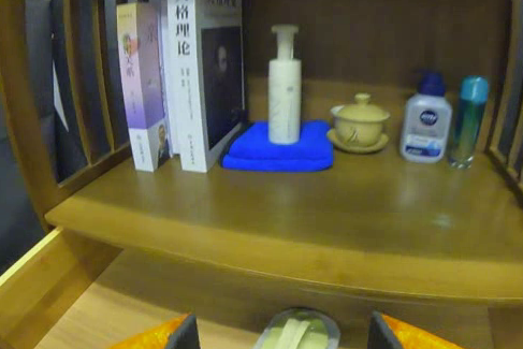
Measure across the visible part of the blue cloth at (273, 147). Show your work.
Physical span ~ 12.9 cm
Edges: (227, 149), (331, 145)
Span in pixels = sqrt((331 - 227)**2 + (149 - 145)**2) = 104 px
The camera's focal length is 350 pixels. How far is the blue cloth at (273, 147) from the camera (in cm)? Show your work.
Distance from the camera = focal length * physical span / span in pixels = 350 * 12.9 / 104 = 43.4 cm
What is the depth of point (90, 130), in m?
0.378
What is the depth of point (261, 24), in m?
0.486
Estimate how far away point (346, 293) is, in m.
0.249
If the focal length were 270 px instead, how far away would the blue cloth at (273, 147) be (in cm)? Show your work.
Distance from the camera = focal length * physical span / span in pixels = 270 * 12.9 / 104 = 33.5 cm
